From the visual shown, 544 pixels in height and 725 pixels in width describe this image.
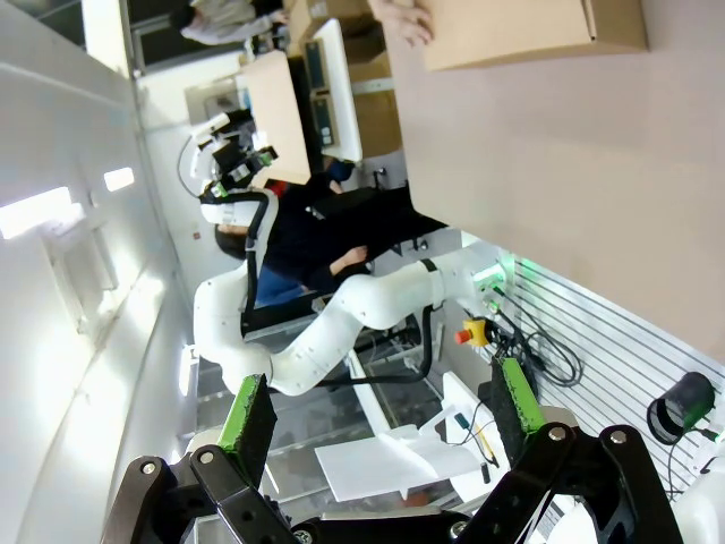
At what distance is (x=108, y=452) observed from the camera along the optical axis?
6.808ft

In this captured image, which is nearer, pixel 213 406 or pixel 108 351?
pixel 108 351

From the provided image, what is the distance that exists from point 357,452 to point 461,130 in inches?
36.06

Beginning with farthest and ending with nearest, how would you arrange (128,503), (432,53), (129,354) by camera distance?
(129,354), (432,53), (128,503)

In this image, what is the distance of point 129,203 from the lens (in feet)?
12.944

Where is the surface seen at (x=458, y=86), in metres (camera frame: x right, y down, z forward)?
(0.179, -0.365, 0.704)

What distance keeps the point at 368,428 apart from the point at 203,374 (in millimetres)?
2194

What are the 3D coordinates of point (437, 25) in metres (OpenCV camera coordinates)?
(0.110, -0.377, 0.521)

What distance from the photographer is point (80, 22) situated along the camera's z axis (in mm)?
3638

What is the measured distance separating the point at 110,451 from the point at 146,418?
2.740ft

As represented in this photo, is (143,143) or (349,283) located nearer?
(349,283)

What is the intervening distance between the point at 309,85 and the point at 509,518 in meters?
1.782

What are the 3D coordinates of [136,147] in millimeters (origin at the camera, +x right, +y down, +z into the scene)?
(-2905, -1699, 4530)

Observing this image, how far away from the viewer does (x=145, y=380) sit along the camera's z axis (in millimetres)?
3171

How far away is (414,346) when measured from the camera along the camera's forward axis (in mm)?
3865

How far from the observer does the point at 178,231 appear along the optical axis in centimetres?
547.2

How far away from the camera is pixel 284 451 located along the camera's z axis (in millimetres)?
3449

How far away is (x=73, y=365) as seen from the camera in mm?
2017

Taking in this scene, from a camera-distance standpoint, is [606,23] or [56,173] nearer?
[606,23]

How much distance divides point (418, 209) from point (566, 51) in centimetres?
67.7

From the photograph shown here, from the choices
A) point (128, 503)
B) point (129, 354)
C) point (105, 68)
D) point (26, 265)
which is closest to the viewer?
point (128, 503)

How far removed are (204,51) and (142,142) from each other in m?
1.543

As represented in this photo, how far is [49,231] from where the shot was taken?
6.760ft
